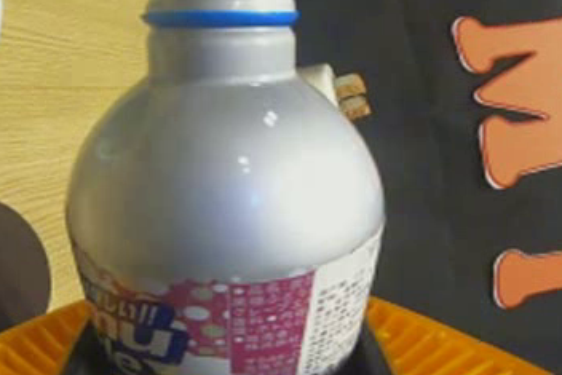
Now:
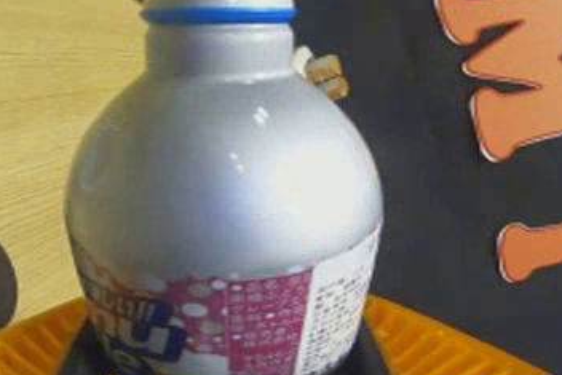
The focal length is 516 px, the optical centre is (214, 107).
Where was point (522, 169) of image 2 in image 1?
[524, 197]
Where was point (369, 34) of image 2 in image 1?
[388, 57]
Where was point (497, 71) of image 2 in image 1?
[507, 99]
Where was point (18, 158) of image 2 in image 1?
[62, 147]
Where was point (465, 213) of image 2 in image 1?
[465, 238]
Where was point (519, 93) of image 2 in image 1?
[527, 122]
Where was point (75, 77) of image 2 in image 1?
[111, 73]
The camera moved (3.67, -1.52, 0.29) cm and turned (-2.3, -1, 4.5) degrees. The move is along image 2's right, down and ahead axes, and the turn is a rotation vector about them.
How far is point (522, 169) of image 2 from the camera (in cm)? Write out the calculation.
In image 1: (524, 197)
Lens distortion: too large to triangulate
Depth by eye ≈ 68.6 cm
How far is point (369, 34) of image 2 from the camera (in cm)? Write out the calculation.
In image 1: (388, 57)
Lens distortion: too large to triangulate
Depth by eye ≈ 76.7 cm
